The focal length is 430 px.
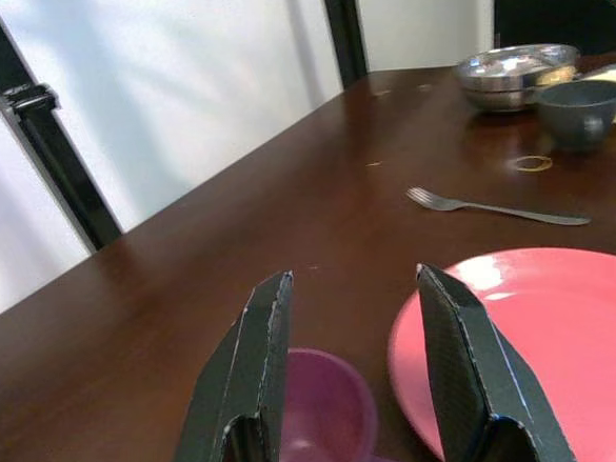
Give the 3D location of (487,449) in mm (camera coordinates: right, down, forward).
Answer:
(29, 36, 69)

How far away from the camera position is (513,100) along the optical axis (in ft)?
1.996

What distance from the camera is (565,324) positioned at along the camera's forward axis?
0.939ft

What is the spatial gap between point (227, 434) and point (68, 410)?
14.18 inches

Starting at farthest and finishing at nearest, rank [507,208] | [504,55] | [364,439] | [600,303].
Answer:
[504,55] > [507,208] > [600,303] > [364,439]

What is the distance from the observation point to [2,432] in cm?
35.5

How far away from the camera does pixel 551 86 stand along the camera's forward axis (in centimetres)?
53.3

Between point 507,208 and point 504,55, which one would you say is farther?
point 504,55

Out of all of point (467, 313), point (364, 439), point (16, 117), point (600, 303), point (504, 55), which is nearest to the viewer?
point (467, 313)

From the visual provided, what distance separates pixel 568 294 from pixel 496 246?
0.282 ft

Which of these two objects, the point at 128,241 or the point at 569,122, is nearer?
the point at 569,122

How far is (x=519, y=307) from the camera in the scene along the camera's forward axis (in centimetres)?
30.9

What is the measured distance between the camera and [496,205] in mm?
433

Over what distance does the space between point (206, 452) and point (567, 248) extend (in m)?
0.377

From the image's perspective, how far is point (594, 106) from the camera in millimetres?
455

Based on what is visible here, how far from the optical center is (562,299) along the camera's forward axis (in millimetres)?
303

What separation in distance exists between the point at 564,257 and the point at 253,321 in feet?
1.055

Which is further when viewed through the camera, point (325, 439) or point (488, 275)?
point (488, 275)

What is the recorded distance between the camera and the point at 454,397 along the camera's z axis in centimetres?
7.9

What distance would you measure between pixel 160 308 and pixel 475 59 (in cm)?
60.9

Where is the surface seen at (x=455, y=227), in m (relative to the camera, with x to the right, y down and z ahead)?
(0.146, -0.003, 0.420)

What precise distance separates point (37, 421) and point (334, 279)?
0.893 ft

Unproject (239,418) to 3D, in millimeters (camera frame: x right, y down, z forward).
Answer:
(-10, 29, 66)
